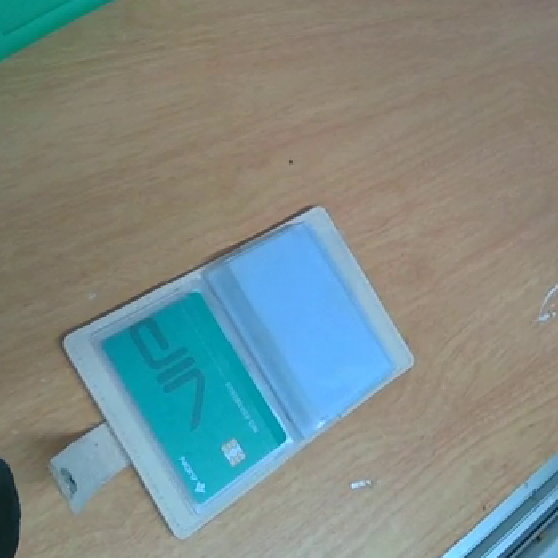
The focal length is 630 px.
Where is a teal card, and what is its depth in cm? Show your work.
Location: (183, 373)
Edge pixels: (148, 317), (243, 472)
Size in pixels = √((243 − 148)² + (472 − 317)²) = 182 px
Physical size ≈ 8.5 cm
Depth = focal length × physical size ÷ size in pixels = 630 × 8.5 ÷ 182 = 29.4 cm
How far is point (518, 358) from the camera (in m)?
0.397
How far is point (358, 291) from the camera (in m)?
0.347
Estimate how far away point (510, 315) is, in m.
0.405
